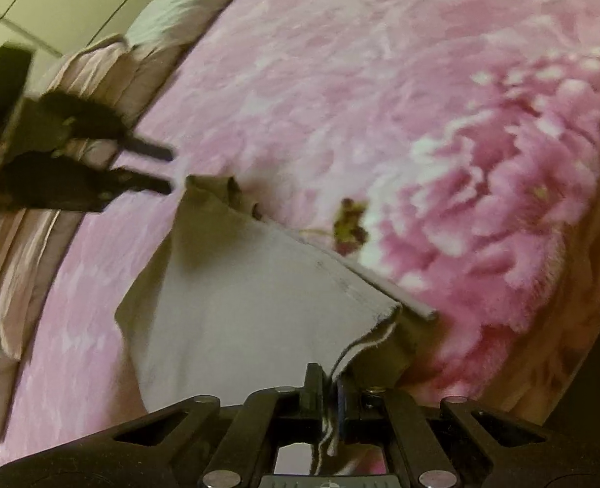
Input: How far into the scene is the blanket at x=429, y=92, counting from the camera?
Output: around 266 mm
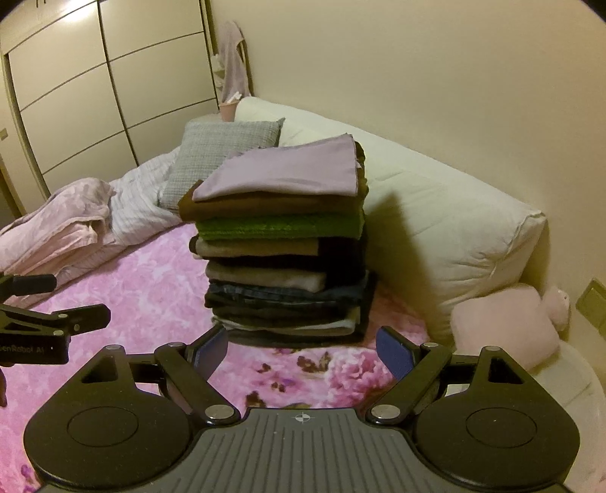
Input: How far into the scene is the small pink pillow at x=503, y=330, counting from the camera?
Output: around 427 mm
